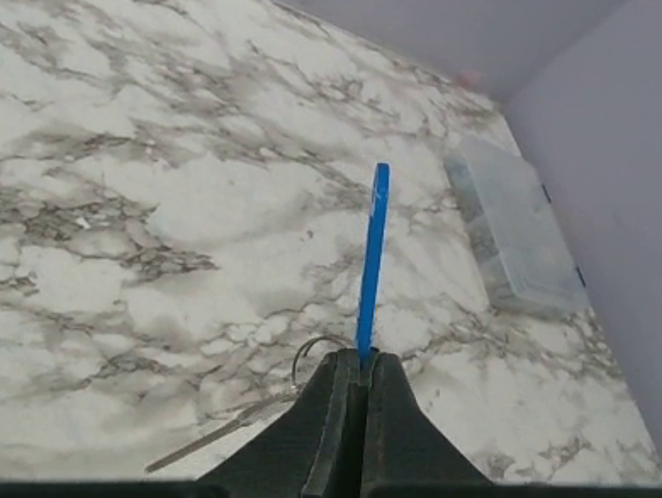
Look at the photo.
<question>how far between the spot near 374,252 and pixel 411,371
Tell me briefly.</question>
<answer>Somewhere around 412 mm.</answer>
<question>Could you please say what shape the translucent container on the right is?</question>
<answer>A rectangular box.</answer>
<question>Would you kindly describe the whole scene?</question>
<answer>A dark gripper holds a thin blue item above a white surface with grey-brown marbling. A translucent container sits on the right near a pale wall, and a thin metallic object lies on the surface partly behind the gripper.</answer>
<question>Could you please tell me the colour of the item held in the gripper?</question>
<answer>Bright blue.</answer>
